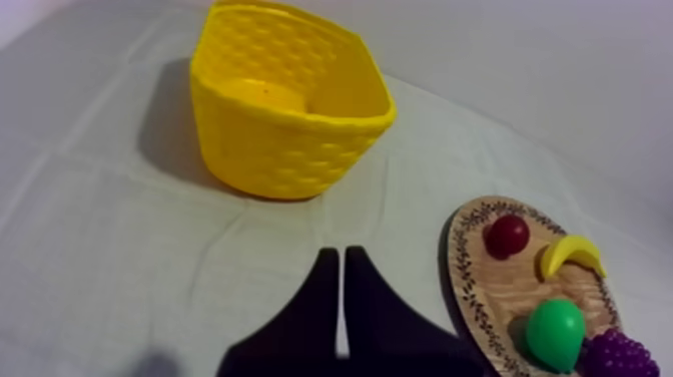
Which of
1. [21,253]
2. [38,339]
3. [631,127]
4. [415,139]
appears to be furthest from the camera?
[631,127]

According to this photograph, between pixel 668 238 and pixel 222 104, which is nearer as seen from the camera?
pixel 222 104

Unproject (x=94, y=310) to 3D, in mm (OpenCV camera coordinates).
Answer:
(-177, 87, 234)

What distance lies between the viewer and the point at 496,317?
37.2cm

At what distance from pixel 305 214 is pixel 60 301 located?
24.7cm

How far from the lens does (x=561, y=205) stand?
61.9cm

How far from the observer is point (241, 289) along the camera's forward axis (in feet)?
0.986

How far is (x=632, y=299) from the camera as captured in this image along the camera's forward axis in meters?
0.502

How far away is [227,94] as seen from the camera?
281 mm

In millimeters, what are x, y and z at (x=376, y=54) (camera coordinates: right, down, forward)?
(71, -244, 661)

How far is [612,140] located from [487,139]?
381 millimetres

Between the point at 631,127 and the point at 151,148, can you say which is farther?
the point at 631,127

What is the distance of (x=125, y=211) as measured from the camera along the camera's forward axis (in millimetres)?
307

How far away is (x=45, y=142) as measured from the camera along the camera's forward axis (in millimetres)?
316

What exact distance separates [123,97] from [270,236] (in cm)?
25.4

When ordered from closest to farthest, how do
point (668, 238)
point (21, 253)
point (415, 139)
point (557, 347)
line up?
point (21, 253)
point (557, 347)
point (415, 139)
point (668, 238)

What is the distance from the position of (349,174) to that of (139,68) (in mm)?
314

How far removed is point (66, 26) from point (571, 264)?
863mm

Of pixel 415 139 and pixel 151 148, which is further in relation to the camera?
pixel 415 139

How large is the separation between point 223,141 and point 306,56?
0.722 feet

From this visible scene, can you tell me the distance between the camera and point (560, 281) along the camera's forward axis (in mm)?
461

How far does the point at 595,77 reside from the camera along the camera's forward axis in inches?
25.51

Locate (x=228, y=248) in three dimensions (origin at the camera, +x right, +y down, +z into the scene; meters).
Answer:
(-0.093, 0.049, 0.325)
